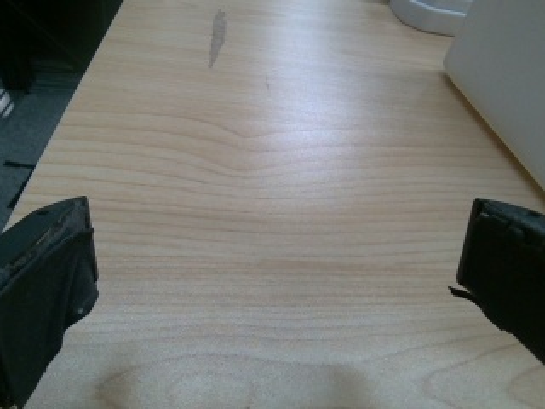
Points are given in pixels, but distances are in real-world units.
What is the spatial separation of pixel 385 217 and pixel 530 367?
0.301 feet

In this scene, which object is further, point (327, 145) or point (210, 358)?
point (327, 145)

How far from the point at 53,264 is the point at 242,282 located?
0.108m

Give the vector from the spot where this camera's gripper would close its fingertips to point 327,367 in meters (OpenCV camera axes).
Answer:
(0.023, 0.064, 0.040)

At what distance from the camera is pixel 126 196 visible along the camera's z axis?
192 millimetres

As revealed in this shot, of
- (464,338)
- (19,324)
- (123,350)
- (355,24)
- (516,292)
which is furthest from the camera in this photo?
(355,24)

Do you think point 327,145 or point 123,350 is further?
point 327,145

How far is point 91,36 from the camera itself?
1.352m

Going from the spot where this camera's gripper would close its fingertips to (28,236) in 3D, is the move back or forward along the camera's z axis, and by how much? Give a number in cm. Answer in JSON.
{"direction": "back", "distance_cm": 4.6}

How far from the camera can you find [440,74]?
0.357 meters

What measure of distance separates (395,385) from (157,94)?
0.753ft

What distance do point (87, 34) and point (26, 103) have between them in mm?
346

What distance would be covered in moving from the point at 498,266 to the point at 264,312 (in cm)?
9.8

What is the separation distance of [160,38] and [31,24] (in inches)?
44.38

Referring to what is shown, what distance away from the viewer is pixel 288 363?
0.492 ft

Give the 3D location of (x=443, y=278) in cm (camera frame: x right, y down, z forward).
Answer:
(8.5, 3.7, 19.4)

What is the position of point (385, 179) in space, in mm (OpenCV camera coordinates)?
(70, -16, 240)

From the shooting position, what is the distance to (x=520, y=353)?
0.172 m

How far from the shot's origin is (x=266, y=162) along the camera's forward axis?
0.231m

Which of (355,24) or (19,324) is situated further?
(355,24)

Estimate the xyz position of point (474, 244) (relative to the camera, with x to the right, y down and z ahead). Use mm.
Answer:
(49, 10, 95)

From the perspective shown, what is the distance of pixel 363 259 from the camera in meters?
0.193

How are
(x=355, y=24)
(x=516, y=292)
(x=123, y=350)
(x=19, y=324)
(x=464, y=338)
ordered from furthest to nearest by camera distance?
(x=355, y=24) > (x=464, y=338) > (x=123, y=350) > (x=516, y=292) > (x=19, y=324)

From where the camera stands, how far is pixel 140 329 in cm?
14.7

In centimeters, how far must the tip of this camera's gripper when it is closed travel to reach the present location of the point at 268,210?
9.2

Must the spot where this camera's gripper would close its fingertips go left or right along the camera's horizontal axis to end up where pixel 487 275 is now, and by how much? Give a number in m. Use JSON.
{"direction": "right", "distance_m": 0.051}

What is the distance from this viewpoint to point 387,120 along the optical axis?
0.946ft
